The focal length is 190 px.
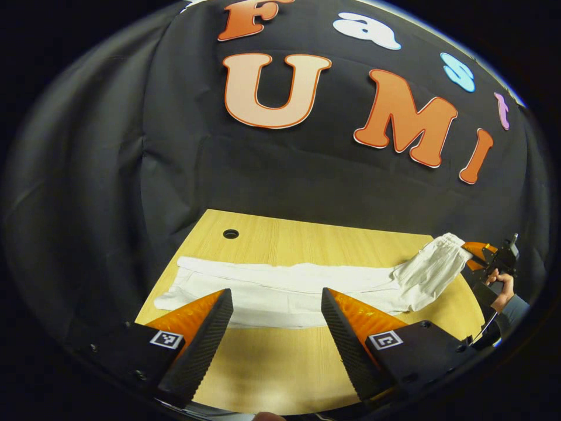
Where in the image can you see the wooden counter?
(277, 362)

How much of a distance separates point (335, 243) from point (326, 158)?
35.2cm

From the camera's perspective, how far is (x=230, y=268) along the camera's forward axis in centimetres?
48.6

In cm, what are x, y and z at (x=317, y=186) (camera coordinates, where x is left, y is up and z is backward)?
(-13.2, 9.8, -65.1)

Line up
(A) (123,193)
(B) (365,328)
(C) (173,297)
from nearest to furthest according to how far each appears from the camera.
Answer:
(B) (365,328)
(C) (173,297)
(A) (123,193)

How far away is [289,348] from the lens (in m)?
0.286

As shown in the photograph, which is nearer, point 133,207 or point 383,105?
point 383,105

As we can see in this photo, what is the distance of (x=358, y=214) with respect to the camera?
707 mm

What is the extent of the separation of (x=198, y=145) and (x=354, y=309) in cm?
68.8

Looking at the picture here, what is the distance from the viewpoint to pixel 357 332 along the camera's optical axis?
74 millimetres

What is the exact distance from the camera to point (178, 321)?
0.081m

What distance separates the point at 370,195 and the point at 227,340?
2.203ft

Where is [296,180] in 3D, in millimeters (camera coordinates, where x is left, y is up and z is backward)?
(-57, 118, -651)

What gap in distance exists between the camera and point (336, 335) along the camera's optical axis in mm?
92

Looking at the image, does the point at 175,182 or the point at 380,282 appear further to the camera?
the point at 175,182

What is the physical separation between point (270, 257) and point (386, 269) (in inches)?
15.96

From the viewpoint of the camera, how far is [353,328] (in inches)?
3.13

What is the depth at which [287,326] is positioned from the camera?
1.109ft
